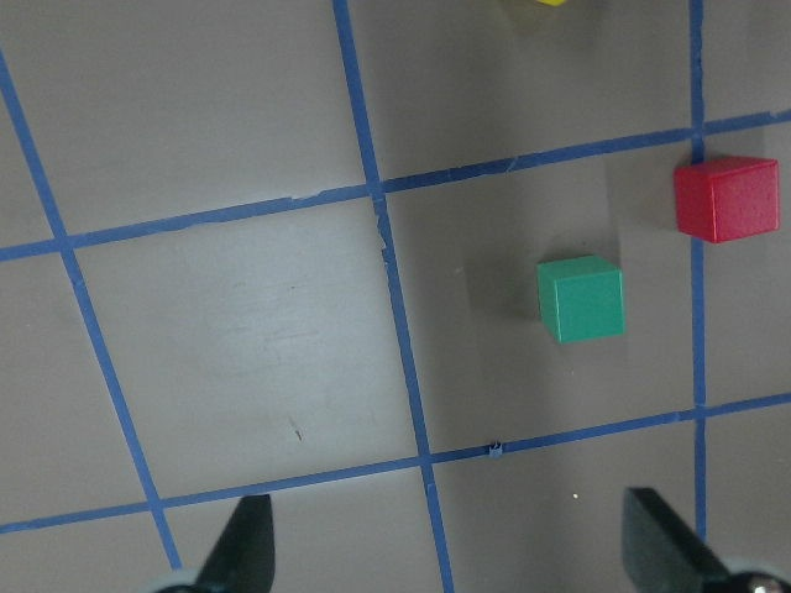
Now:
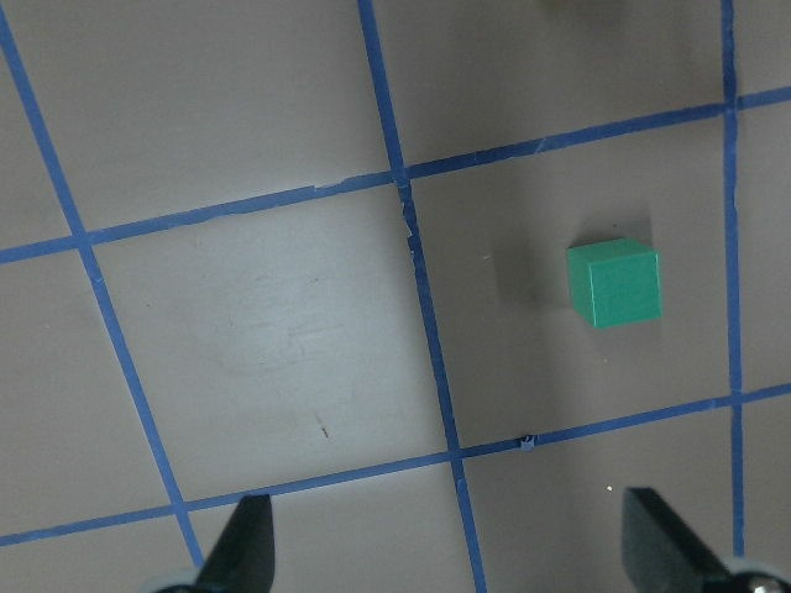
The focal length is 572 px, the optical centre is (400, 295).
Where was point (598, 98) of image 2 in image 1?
[569, 119]
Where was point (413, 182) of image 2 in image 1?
[388, 196]
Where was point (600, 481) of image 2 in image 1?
[567, 488]
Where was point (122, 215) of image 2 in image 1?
[104, 220]
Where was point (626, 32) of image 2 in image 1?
[597, 57]
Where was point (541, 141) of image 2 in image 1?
[513, 160]
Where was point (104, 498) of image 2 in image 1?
[82, 494]
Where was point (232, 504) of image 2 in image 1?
[207, 503]
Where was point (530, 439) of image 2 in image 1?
[499, 446]
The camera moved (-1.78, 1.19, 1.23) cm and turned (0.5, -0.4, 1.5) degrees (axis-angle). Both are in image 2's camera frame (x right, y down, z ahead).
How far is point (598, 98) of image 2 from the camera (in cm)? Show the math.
Same point in image 1: (569, 119)
Lens distortion: small
Corrected for the turn = (569, 119) rotated by (-0.5, 0.4, -1.5) degrees = (568, 120)
Shift in x = 568 − 598 = -30 px
Pixels from centre = 568 − 400 = 168 px
Depth = (focal length × move right − pixels from centre × move ahead) / shift = (572 × (-1.78) − 168 × 1.23) / (-30) = (-1018.16 − 206.64) / (-30) = -1224.8 / (-30) = 40.8 cm
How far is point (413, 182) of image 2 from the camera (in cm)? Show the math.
Same point in image 1: (388, 196)
Lens distortion: small
Corrected for the turn = (388, 196) rotated by (-0.5, 0.4, -1.5) degrees = (389, 201)
Shift in x = 389 − 413 = -24 px
Pixels from centre = 389 − 400 = -11 px
Depth = (focal length × move right − pixels from centre × move ahead) / shift = (572 × (-1.78) − (-11) × 1.23) / (-24) = (-1018.16 − (-13.53)) / (-24) = -1004.63 / (-24) = 41.9 cm
